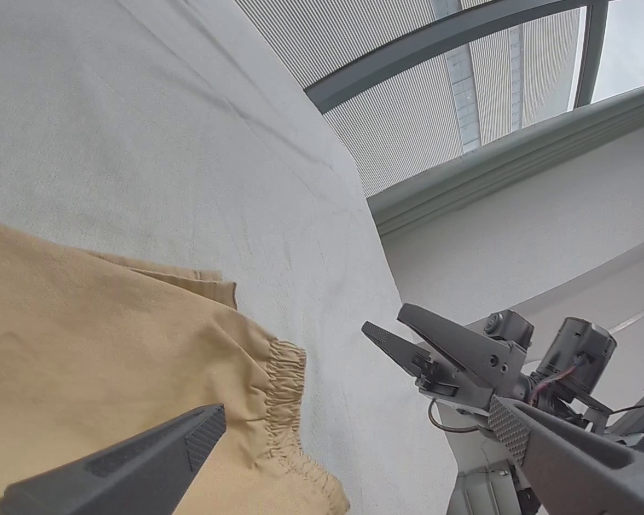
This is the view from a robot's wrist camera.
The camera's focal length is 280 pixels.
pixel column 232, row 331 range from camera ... 8 inches
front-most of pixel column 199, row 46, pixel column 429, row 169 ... pixel column 199, row 46
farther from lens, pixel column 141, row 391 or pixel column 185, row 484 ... pixel column 141, row 391
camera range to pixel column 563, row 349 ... 7 inches
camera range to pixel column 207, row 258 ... 10 inches
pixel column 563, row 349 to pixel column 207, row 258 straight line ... 13 inches
